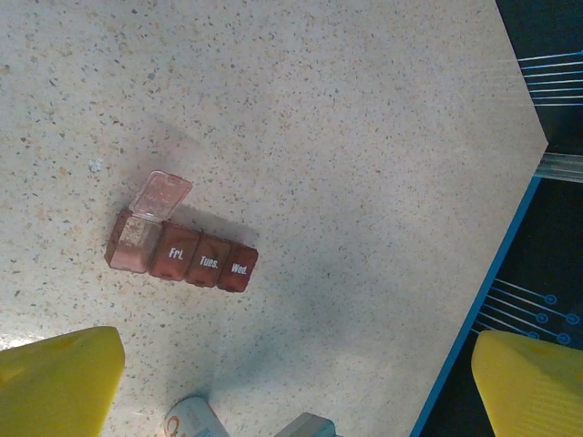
- 3D dist pixel 288,325 to pixel 217,216: 15.3cm
- viewer distance to pixel 448,416: 65.1cm
- z offset pixel 433,418 from pixel 32,42: 46.6cm
- which farther pixel 217,216 vs pixel 288,325: pixel 288,325
- pixel 406,319 z-depth: 52.0cm
- pixel 335,256 depth: 39.5cm
